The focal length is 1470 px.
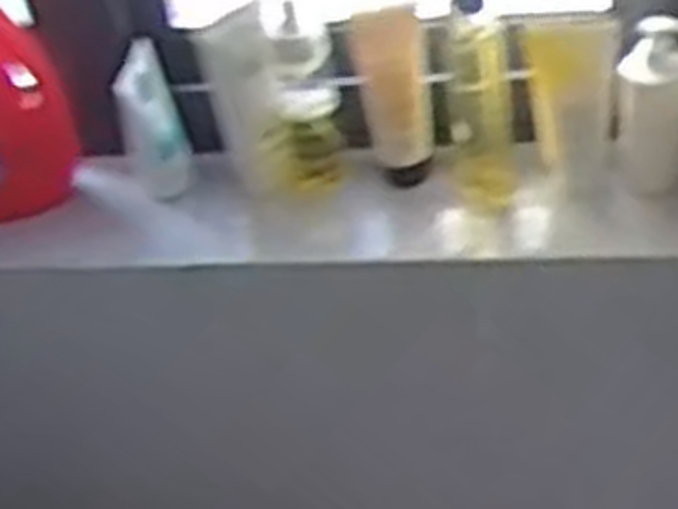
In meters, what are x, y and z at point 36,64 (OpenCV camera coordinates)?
(-0.265, -0.166, 1.317)

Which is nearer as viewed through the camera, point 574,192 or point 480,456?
point 574,192

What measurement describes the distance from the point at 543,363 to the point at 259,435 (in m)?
0.310

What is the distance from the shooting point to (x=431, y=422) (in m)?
1.475

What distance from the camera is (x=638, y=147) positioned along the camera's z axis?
123.3 cm

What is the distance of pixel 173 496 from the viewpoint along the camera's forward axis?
5.183 feet

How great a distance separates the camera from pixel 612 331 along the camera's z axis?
136.2 cm

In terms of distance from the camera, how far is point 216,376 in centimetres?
143.4

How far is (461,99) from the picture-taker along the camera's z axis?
122.6cm

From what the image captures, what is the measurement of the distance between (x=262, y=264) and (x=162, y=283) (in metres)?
0.090

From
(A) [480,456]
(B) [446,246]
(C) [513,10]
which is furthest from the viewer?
(A) [480,456]

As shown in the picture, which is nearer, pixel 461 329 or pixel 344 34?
pixel 344 34

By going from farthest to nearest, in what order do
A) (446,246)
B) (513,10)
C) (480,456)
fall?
(480,456), (446,246), (513,10)

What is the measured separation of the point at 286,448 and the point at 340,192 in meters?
0.336

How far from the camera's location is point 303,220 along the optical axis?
1320 mm

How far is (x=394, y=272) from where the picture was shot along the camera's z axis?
1331 mm

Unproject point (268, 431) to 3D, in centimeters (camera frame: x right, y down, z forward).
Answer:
(-7.2, 18.2, 150.5)

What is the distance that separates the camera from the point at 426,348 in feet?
4.595

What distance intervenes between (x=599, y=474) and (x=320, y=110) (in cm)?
49.0

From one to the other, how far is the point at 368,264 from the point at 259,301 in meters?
0.109

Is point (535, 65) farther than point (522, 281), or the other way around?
point (522, 281)

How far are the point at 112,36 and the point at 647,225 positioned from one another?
0.483 meters

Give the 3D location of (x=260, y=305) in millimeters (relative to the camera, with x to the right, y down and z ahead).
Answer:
(-71, 47, 1354)
